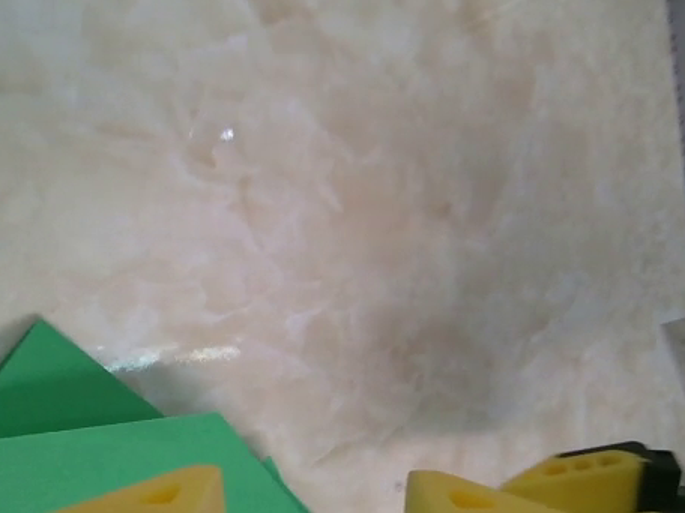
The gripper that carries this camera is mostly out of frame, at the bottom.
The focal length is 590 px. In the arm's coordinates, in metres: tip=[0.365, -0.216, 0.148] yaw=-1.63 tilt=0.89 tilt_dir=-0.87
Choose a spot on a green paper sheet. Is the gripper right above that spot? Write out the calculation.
Green paper sheet: pixel (47, 384)
Going straight down, the gripper lands at: (42, 417)
Gap right in the image ≈ 0.001 m
Gap up in the image ≈ 0.011 m
Image right, in the arm's axes = (cos(yaw), sin(yaw)) = (cos(-1.63), sin(-1.63)) = (-0.059, -0.998)
Image up, in the arm's axes = (-sin(yaw), cos(yaw)) = (0.998, -0.059)
Move = gap right × image right + gap up × image up = 0.001 × (-0.059, -0.998) + 0.011 × (0.998, -0.059) = (0.011, -0.002) m
New position = tip + move = (0.365, -0.216) + (0.011, -0.002) = (0.376, -0.218) m
Distance to move = √(0.011² + (-0.002)²) = 0.011 m
Lined up (within 0.02 m)? 0.011 < 0.02, so yes
